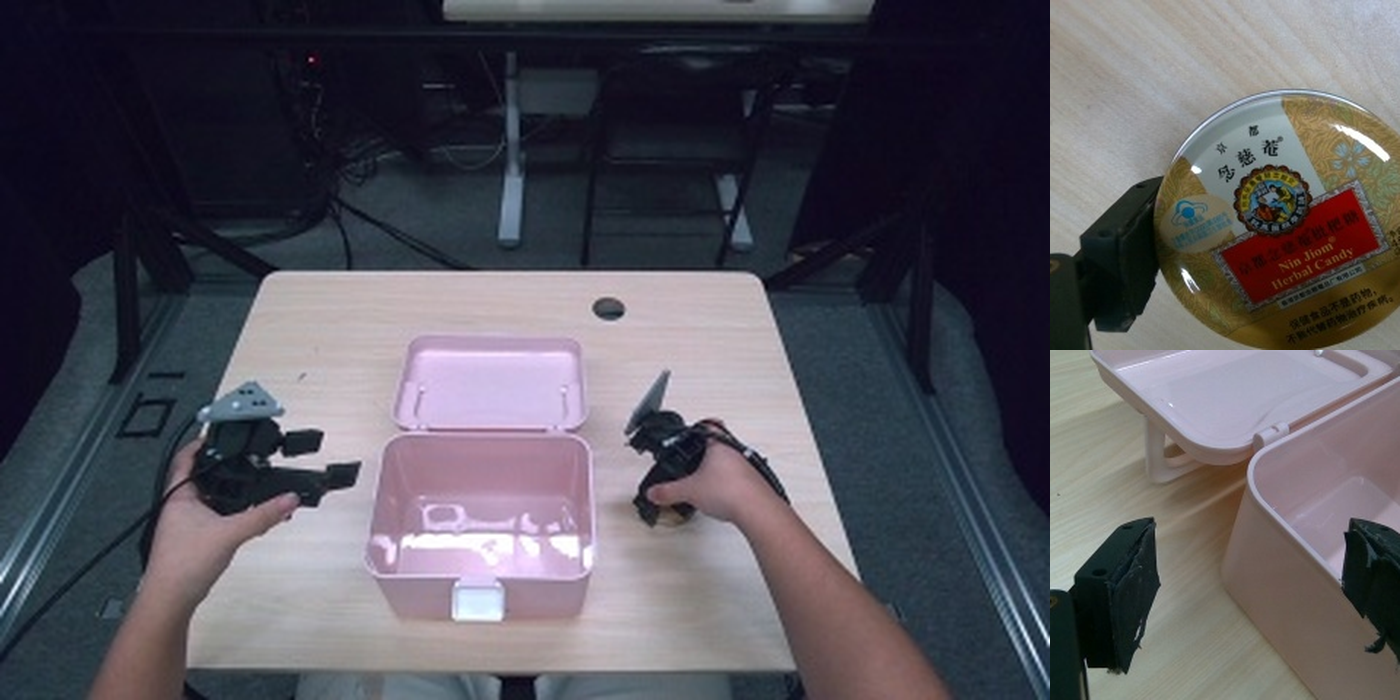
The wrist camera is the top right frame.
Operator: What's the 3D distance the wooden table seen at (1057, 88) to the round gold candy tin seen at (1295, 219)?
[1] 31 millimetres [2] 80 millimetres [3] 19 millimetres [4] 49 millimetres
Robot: [2]
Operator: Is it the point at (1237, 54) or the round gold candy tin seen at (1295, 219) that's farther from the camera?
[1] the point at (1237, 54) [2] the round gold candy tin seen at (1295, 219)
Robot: [1]
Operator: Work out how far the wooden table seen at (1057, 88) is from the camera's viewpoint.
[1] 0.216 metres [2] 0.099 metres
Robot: [2]
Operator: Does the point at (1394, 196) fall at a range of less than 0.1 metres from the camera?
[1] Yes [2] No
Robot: [1]
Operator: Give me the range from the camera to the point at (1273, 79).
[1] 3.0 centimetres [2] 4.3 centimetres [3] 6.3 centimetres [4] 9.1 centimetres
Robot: [4]
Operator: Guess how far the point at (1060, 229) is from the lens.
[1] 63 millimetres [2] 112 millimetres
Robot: [2]
